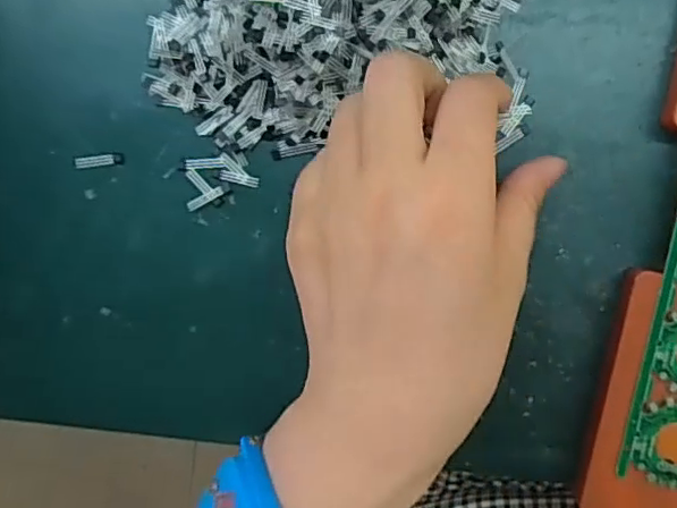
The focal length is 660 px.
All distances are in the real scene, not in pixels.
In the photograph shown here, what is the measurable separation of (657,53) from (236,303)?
18.9 cm

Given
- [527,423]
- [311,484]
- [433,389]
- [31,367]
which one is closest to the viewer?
[433,389]

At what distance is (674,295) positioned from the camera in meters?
0.23

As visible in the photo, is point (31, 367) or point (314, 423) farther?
point (31, 367)

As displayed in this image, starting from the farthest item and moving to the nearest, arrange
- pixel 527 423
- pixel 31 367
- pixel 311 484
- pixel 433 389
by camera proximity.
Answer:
pixel 31 367
pixel 527 423
pixel 311 484
pixel 433 389

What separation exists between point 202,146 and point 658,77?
0.18 metres

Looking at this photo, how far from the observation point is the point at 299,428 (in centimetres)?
22.6

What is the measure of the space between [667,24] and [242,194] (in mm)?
177

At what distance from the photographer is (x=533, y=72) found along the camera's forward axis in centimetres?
23.8

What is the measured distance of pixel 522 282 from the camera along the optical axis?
0.720ft

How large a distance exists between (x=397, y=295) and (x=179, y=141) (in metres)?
0.12

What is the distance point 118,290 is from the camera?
0.27 meters

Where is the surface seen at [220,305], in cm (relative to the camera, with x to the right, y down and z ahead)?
(-4.4, 1.9, 26.7)

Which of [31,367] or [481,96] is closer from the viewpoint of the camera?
[481,96]

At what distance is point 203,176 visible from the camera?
260mm

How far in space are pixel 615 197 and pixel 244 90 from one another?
0.15 m

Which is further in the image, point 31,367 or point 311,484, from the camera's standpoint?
point 31,367

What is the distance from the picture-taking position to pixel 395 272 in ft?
0.64

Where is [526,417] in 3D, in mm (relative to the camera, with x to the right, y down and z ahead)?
(74, 63, 254)

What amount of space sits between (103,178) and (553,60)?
178 millimetres

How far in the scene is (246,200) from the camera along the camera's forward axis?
261mm

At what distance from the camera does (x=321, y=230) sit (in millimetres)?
210

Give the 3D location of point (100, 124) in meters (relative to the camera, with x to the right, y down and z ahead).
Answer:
(-0.091, -0.051, 0.267)
